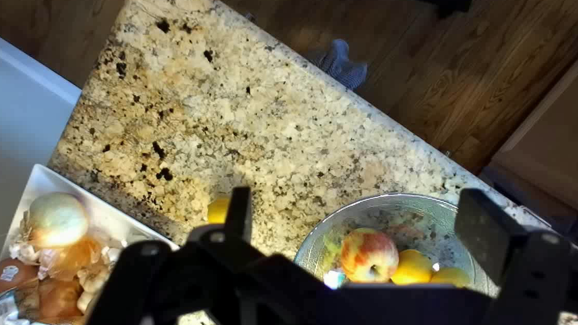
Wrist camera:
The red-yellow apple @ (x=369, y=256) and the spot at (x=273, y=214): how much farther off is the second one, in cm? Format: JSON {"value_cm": 9.3}
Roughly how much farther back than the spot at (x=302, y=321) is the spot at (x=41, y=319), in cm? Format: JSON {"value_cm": 52.5}
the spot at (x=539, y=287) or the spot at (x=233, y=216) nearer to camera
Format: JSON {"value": "spot at (x=539, y=287)"}
